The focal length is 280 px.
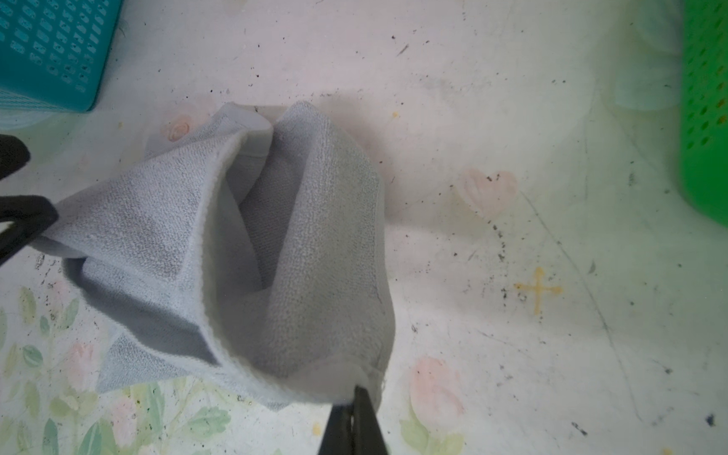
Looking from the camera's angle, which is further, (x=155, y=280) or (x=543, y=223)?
(x=543, y=223)

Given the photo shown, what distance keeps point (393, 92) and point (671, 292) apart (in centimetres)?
20.8

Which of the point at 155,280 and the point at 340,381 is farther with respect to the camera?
the point at 155,280

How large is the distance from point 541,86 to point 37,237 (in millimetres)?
313

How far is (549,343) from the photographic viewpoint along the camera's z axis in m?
0.17

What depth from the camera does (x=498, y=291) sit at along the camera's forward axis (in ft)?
0.60

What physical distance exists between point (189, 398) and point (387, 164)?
0.24 meters

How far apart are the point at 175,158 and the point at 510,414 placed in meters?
0.25

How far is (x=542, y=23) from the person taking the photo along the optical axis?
20.7 cm

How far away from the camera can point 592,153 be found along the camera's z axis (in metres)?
0.18

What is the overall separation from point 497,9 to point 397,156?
0.12m

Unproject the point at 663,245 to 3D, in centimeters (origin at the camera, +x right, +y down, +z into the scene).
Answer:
(16.9, 1.0, 16.8)

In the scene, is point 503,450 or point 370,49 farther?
point 370,49

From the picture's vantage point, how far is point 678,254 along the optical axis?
0.543 ft

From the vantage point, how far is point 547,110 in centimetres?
19.6

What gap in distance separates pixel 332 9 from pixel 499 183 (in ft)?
0.65

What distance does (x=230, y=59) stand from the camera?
0.898ft

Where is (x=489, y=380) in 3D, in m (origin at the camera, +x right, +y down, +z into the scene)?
(0.078, 0.090, 0.176)

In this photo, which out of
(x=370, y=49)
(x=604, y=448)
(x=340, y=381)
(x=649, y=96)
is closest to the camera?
(x=340, y=381)

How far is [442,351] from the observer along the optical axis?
18.5cm

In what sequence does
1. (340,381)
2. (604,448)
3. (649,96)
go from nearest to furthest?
(340,381)
(604,448)
(649,96)

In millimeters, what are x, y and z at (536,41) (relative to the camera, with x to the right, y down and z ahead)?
(117, -119, 206)

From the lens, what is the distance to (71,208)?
156 millimetres
